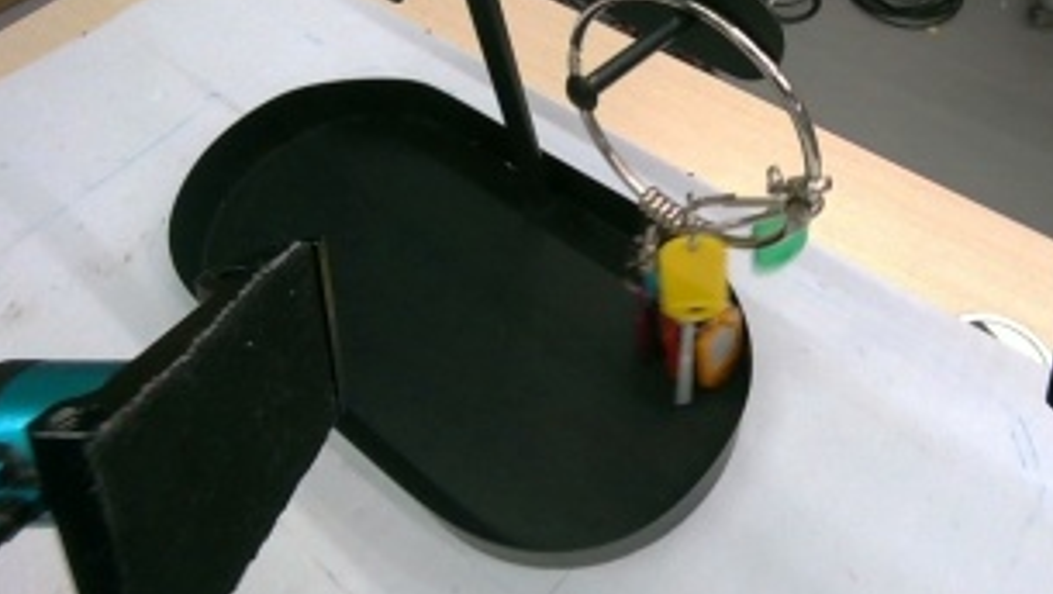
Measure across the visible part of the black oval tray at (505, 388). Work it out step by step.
Physical size ≈ 15.6 cm
Opposite edges: (346, 436), (592, 179)
Apparent size = √((592 − 346)² + (436 − 179)²) = 356 px
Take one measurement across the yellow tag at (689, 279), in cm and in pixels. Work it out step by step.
Physical size ≈ 2.2 cm
Opposite edges: (661, 279), (726, 279)
Apparent size = 726 − 661 = 65 px
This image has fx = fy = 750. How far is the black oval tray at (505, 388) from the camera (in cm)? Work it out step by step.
Distance from the camera = focal length × physical size ÷ apparent size = 750 × 15.6 ÷ 356 = 32.9 cm
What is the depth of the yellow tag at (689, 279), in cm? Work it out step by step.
Distance from the camera = focal length × physical size ÷ apparent size = 750 × 2.2 ÷ 65 = 25.4 cm
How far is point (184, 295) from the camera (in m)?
0.365
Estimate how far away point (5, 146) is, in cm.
43.7
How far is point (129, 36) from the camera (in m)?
0.488
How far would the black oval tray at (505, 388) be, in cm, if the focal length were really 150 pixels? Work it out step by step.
Distance from the camera = focal length × physical size ÷ apparent size = 150 × 15.6 ÷ 356 = 6.6 cm
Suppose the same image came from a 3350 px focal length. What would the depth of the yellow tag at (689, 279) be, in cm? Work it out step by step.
Distance from the camera = focal length × physical size ÷ apparent size = 3350 × 2.2 ÷ 65 = 113.4 cm
